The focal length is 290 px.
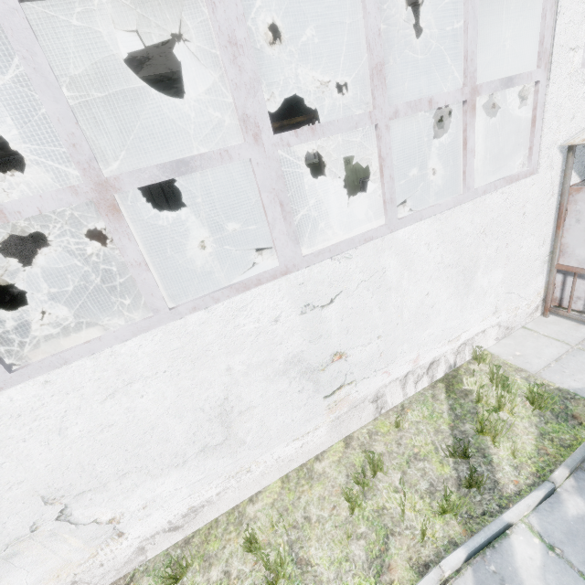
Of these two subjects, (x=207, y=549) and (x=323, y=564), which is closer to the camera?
(x=323, y=564)

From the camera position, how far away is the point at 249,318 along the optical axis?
305 centimetres

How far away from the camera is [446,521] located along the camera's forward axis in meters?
3.12

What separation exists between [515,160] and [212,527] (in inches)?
460

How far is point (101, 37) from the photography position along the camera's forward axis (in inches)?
253

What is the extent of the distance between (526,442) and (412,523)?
177 centimetres

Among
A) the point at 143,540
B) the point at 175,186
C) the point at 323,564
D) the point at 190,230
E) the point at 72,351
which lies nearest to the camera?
the point at 72,351

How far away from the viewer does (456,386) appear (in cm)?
459

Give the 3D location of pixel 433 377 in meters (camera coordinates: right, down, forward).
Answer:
(2.29, 1.38, 4.74)

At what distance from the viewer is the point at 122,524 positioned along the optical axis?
3174mm

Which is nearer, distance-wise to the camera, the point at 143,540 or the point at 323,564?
the point at 323,564

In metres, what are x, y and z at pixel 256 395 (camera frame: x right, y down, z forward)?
(-0.42, 1.19, 3.38)

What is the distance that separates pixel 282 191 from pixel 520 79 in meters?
3.44

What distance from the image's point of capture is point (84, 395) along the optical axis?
2.61 meters

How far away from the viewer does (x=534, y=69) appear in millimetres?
3758

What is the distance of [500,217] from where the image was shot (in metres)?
4.20

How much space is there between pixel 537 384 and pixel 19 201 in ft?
19.0

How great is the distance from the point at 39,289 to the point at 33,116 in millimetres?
10917

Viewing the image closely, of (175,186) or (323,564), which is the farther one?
(175,186)

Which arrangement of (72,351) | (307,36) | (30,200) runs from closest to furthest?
(30,200)
(72,351)
(307,36)

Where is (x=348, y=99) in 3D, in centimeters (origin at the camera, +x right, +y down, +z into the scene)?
(274, -941, 1424)

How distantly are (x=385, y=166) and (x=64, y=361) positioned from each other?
3.62 meters

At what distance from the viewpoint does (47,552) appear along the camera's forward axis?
9.57 feet
